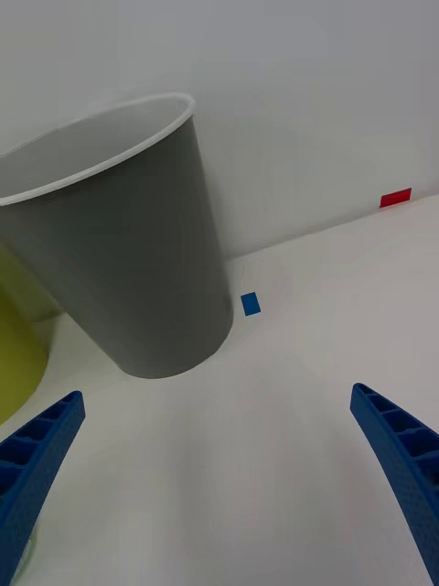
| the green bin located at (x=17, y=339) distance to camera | 40.1 centimeters |
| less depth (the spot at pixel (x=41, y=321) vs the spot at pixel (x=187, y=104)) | the spot at pixel (x=187, y=104) |
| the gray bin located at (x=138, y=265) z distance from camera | 28.4 centimeters |
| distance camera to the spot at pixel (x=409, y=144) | 46.2 centimeters |
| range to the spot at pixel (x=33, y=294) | 49.7 centimeters |
